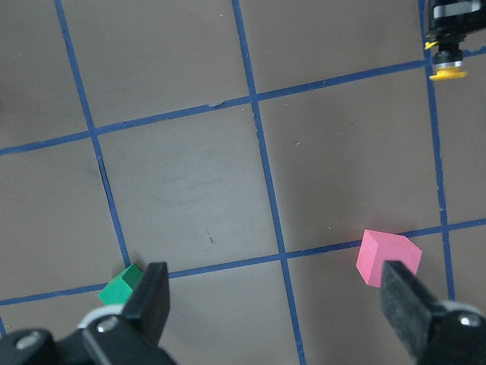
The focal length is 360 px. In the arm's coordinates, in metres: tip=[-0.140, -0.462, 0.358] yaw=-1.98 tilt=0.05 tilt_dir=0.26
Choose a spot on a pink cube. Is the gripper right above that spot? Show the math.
Pink cube: pixel (380, 247)
Where the gripper would land: (271, 167)
Offset right in the image ≈ 0.141 m
Offset up in the image ≈ -0.099 m
Image right, in the arm's axes = (cos(yaw), sin(yaw)) = (cos(-1.98), sin(-1.98)) = (-0.398, -0.917)
Image up, in the arm's axes = (-sin(yaw), cos(yaw)) = (0.917, -0.398)
Move = offset right × image right + offset up × image up = 0.141 × (-0.398, -0.917) + (-0.099) × (0.917, -0.398) = (-0.147, -0.090) m
New position = tip + move = (-0.140, -0.462) + (-0.147, -0.090) = (-0.287, -0.552) m
Distance to move = √((-0.147)² + (-0.090)²) = 0.172 m
Lined up (within 0.02 m)? 0.172 ≥ 0.02, so no
